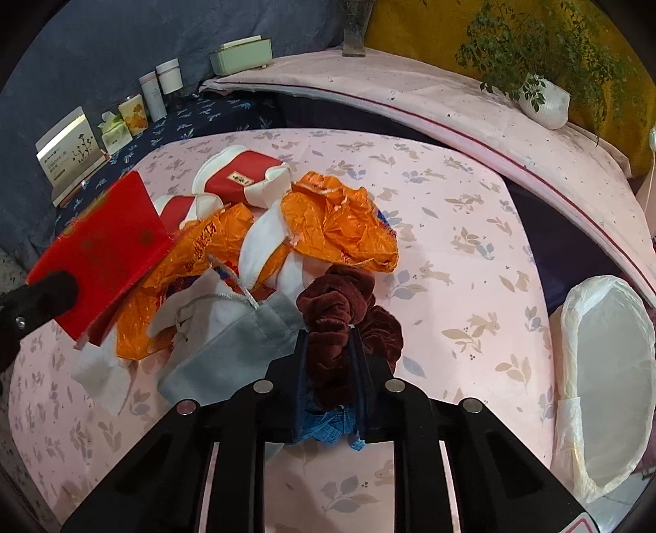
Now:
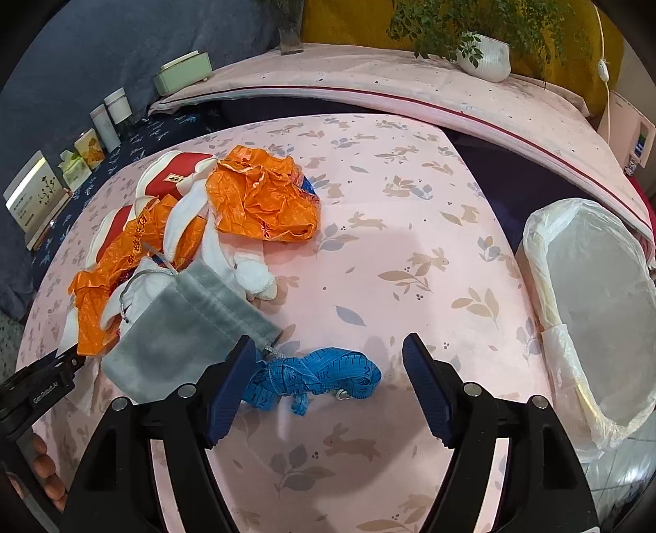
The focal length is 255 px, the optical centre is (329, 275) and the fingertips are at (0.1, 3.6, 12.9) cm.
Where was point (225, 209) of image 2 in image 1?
[302, 231]
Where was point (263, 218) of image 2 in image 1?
[344, 244]
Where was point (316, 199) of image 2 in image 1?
[394, 233]
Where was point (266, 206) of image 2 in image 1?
[347, 233]
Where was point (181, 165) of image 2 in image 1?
[246, 164]
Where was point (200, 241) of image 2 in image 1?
[280, 269]
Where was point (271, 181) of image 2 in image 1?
[350, 208]
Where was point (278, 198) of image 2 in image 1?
[358, 226]
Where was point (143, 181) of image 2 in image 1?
[202, 175]
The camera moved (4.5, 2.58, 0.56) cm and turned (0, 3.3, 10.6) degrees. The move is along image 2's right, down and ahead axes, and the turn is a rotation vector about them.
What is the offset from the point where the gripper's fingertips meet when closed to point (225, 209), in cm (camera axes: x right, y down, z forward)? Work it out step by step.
In image 1: (302, 231)
Lens distortion: too large to triangulate
Estimated depth ≈ 14.8 cm
Right of the camera ≈ -6.6 cm
Down from the camera ≈ -4.2 cm
From the fingertips = (right, down, depth) - fingertips = (-6.6, -4.2, 14.8) - (0.1, 3.6, 12.9) = (-6.7, -7.8, 1.9) cm
Between the fingers? no
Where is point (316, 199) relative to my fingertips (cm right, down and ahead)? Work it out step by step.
In image 1: (394, 233)
Lens distortion: small
With the camera's turn undone = (394, 233) rotated by (0, -3.3, -10.6) degrees = (370, 224)
Parallax in x = 370 - 316 = 54 px
Pixels from centre = 370 - 329 = 41 px
Depth = (focal length * move right - pixels from centre * move ahead) / parallax = (255 * 4.5 - 41 * 0.56) / 54 = (1147.5 - 22.96) / 54 = 1124.54 / 54 = 20.8 cm
Right of the camera ≈ -1.1 cm
Down from the camera ≈ -6.5 cm
From the fingertips = (right, down, depth) - fingertips = (-1.1, -6.5, 20.8) - (0.1, 3.6, 12.9) = (-1.2, -10.1, 7.9) cm
Between the fingers? no
